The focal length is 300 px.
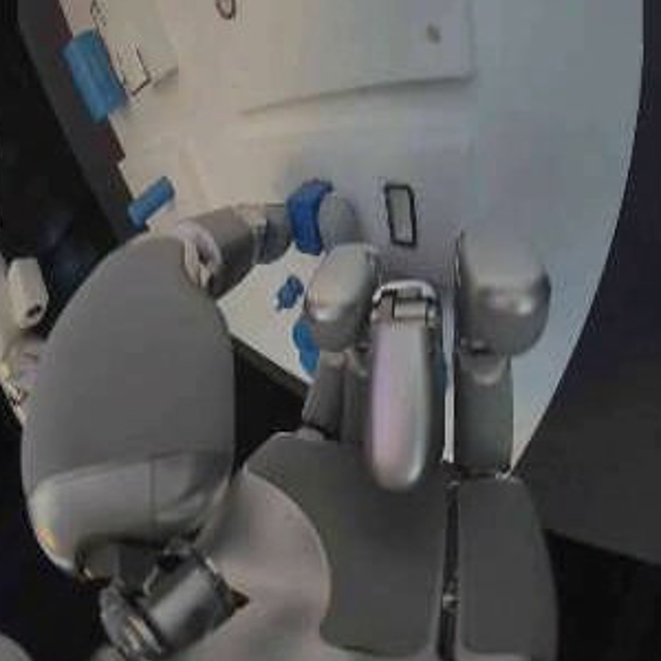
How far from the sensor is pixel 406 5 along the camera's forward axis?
0.06 m

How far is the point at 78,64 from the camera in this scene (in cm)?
13.5

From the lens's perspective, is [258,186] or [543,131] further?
[258,186]

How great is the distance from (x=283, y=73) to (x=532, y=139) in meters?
0.09

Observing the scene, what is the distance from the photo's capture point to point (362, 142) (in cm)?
10.5

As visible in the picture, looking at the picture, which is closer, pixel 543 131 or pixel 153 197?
pixel 543 131

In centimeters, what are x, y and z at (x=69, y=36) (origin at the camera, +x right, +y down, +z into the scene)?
(-26.3, -23.2, 16.3)

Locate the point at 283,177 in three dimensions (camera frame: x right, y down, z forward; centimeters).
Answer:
(-2.3, -6.1, 13.9)

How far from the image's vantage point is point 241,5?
0.275 feet

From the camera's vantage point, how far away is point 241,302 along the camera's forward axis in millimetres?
296

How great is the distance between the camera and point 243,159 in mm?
149

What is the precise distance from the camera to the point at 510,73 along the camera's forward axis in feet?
0.21

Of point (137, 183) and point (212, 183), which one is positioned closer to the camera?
point (212, 183)

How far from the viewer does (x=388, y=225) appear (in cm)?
12.0

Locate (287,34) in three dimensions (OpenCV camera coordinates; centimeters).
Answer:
(-1.3, -8.5, 8.5)

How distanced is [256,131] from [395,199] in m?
0.07

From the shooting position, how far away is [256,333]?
1.070 feet

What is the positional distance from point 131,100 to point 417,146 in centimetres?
22.9

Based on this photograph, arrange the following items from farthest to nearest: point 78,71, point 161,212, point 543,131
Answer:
1. point 161,212
2. point 78,71
3. point 543,131

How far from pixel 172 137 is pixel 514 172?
205 mm

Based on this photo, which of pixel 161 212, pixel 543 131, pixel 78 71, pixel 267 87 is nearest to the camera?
pixel 543 131

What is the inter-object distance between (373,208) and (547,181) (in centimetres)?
6.7
